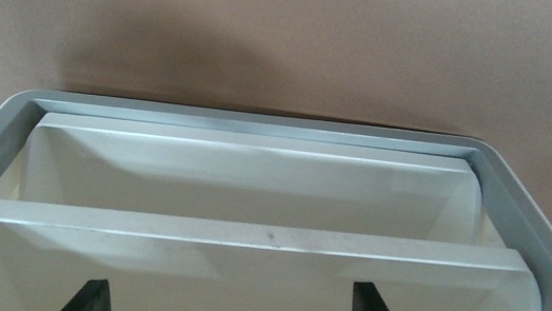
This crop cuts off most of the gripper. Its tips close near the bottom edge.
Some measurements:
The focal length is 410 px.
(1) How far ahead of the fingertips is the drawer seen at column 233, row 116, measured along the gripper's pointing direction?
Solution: It's 0.079 metres.
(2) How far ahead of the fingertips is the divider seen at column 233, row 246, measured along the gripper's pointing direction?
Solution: It's 0.013 metres.
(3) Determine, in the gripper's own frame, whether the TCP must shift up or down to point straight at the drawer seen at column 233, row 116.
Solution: Shift up.
